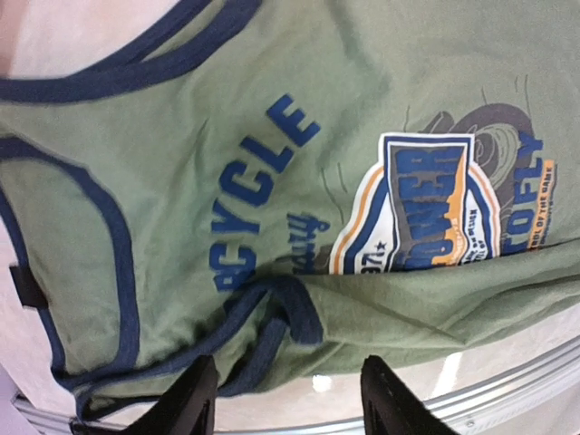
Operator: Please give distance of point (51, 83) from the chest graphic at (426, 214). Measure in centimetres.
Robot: 24.6 cm
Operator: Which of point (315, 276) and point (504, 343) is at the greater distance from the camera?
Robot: Point (504, 343)
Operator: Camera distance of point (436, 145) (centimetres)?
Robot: 16.3 cm
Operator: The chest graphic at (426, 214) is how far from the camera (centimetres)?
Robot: 17.6 cm
